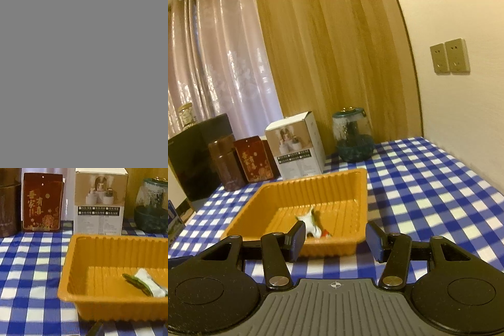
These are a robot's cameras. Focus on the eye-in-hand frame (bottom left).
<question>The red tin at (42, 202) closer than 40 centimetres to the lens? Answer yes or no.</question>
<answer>no</answer>
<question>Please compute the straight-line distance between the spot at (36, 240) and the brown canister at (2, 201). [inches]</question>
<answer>roughly 5.7 inches</answer>
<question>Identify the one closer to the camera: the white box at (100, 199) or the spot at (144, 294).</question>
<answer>the spot at (144, 294)</answer>
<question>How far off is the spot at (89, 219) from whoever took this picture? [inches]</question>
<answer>roughly 22.2 inches</answer>
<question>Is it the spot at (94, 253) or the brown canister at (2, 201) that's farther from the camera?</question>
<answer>the brown canister at (2, 201)</answer>
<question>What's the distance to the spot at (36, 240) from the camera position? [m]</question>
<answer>roughly 0.555 metres</answer>
